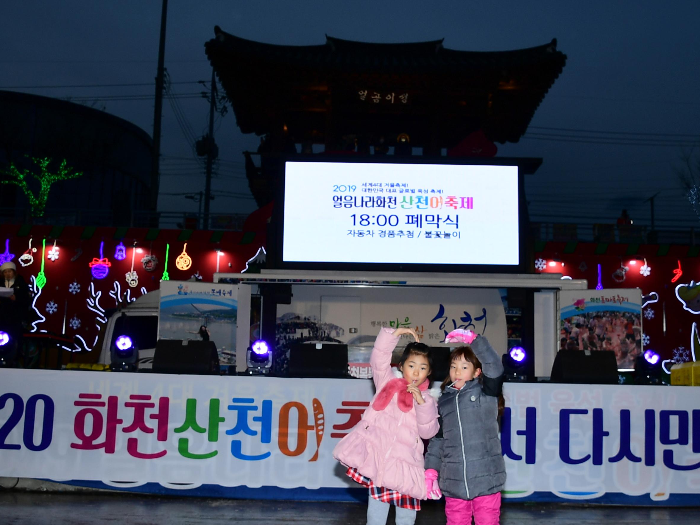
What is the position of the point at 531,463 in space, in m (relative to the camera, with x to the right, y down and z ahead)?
(1.77, 1.97, 7.48)

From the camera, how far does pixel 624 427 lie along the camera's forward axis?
7467 mm

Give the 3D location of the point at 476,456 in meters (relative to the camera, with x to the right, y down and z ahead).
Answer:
(0.70, 1.08, 4.27)

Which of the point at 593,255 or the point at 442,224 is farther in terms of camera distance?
the point at 593,255

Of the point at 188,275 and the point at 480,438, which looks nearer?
the point at 480,438

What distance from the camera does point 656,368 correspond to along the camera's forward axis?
1104cm

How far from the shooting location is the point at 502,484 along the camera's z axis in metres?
4.19

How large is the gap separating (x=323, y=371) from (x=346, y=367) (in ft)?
0.89

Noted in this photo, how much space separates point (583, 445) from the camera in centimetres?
748

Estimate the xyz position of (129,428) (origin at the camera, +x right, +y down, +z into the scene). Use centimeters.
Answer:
(-216, 163, 770)

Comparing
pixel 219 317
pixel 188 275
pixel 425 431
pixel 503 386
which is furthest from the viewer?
pixel 188 275

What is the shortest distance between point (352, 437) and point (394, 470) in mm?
312

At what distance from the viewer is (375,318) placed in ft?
37.9

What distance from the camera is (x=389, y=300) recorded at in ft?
37.9

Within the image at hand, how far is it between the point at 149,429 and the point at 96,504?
34.9 inches

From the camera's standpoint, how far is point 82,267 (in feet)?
62.5

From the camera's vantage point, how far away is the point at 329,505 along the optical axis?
7310mm

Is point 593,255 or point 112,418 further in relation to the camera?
point 593,255

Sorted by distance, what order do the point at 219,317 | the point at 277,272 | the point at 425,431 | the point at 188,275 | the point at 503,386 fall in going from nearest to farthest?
the point at 425,431 → the point at 503,386 → the point at 277,272 → the point at 219,317 → the point at 188,275

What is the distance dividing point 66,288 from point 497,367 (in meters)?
16.5

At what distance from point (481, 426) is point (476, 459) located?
0.19m

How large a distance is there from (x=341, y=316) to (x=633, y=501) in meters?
5.26

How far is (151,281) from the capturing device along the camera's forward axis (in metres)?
18.9
